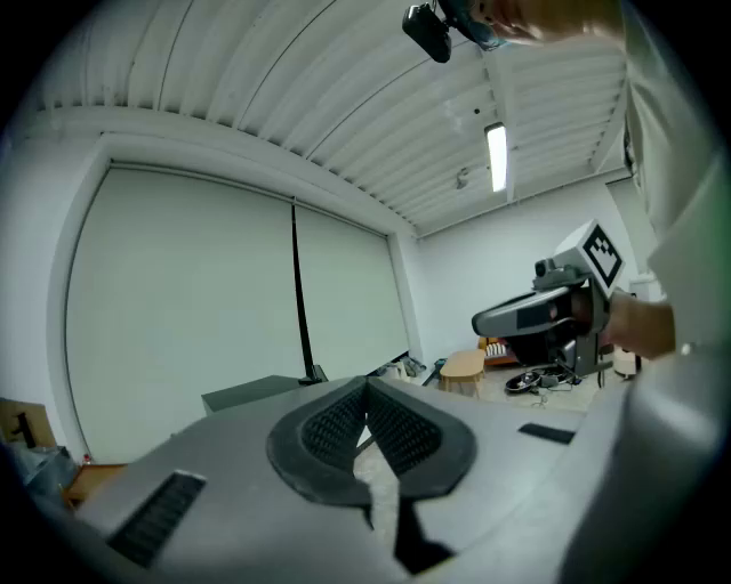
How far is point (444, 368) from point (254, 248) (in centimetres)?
241.1

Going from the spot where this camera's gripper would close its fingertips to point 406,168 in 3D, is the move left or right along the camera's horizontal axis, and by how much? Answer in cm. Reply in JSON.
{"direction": "right", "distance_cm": 51.8}

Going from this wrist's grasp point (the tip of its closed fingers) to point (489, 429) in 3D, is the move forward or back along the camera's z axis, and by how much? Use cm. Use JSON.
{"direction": "back", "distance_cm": 7.0}

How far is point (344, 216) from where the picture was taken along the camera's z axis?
86.24 inches

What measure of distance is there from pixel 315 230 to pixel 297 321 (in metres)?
1.002

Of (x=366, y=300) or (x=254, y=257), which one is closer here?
(x=254, y=257)

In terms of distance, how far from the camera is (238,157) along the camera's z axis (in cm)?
102.1

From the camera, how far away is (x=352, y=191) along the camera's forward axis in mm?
2050

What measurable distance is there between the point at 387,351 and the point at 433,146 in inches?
103.24

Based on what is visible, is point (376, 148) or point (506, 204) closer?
point (376, 148)

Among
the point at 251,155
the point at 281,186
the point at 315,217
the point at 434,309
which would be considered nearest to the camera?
the point at 251,155

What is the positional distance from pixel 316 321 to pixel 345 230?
4.116 ft

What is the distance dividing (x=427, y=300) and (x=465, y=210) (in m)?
1.888

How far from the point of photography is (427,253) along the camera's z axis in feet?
11.105

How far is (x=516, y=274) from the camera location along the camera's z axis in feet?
7.766

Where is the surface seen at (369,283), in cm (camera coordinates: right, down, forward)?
(6.4, -11.6, 228.3)

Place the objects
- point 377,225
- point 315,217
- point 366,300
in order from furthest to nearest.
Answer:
point 377,225 → point 366,300 → point 315,217

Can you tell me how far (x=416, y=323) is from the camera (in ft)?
8.485

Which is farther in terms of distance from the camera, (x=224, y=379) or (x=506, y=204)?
(x=506, y=204)

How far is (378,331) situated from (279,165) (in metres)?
2.143

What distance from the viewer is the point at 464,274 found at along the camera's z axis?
9.624ft

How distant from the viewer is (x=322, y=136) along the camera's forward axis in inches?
50.68

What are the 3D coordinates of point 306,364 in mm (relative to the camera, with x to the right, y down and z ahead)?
(-503, 629, 1390)

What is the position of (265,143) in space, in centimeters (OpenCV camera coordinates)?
(-91.5, -138.1, 116.3)

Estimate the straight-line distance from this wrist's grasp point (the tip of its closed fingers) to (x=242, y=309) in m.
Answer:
1.346

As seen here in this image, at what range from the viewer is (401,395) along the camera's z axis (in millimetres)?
78

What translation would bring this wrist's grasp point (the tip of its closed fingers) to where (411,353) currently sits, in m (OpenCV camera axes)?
(0.737, 0.915, 2.485)
